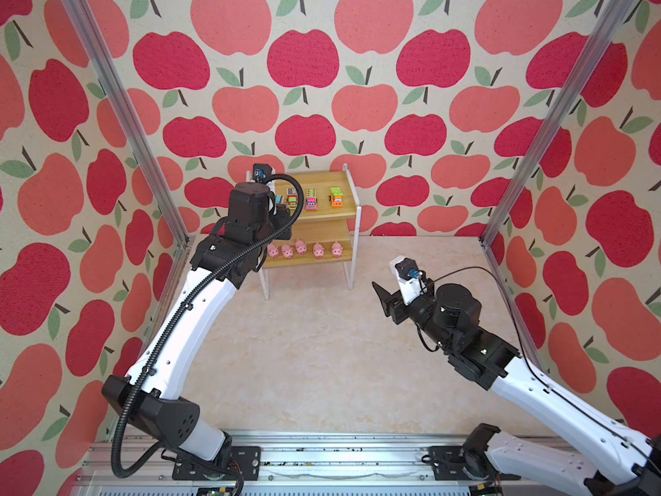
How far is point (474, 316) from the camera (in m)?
0.512
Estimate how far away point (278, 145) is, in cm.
99.5
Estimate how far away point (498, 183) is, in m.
1.083
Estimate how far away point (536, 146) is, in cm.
95.3
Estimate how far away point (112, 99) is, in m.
0.843
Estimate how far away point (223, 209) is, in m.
1.159
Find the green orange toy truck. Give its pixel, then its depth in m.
(336, 198), 0.834 m
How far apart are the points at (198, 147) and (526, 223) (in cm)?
107.9
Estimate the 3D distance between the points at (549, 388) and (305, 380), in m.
0.583
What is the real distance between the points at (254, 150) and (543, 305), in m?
1.008
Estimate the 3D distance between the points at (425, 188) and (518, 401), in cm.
79.2
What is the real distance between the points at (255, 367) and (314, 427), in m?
0.232
